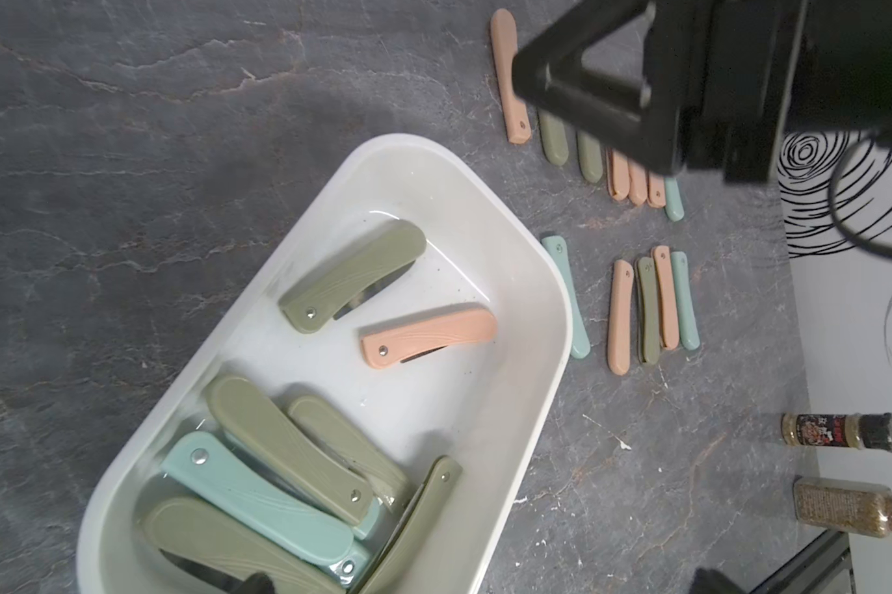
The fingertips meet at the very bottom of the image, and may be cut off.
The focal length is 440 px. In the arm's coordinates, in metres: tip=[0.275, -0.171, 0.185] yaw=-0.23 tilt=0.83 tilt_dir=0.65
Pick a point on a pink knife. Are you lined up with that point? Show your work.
Pink knife: pixel (428, 334)
Spot straight below the gripper: (305, 487)
Gap right in the image: about 0.075 m
Gap up in the image: about 0.082 m
Image right, in the arm's axes = (cos(yaw), sin(yaw)) = (cos(-0.23), sin(-0.23)) = (0.974, -0.228)
Image up, in the arm's axes = (-sin(yaw), cos(yaw)) = (0.228, 0.974)
Move = gap right * image right + gap up * image up = 0.075 * (0.974, -0.228) + 0.082 * (0.228, 0.974) = (0.092, 0.063) m
Goal = tip + move = (0.275, -0.171) + (0.092, 0.063) = (0.367, -0.108) m
Length of the move = sqrt(0.092^2 + 0.063^2) = 0.112 m
Lined up (within 0.02 m)? 0.112 >= 0.02, so no
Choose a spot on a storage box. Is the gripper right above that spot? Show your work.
Storage box: pixel (538, 420)
Spot straight below the gripper: (305, 487)
Gap right in the image: about 0.118 m
Gap up in the image: about 0.031 m
Image right, in the arm's axes = (cos(yaw), sin(yaw)) = (cos(-0.23), sin(-0.23)) = (0.974, -0.228)
Image up, in the arm's axes = (-sin(yaw), cos(yaw)) = (0.228, 0.974)
Move = gap right * image right + gap up * image up = 0.118 * (0.974, -0.228) + 0.031 * (0.228, 0.974) = (0.122, 0.003) m
Goal = tip + move = (0.275, -0.171) + (0.122, 0.003) = (0.397, -0.168) m
Length of the move = sqrt(0.122^2 + 0.003^2) = 0.122 m
Lined up (within 0.02 m)? 0.122 >= 0.02, so no
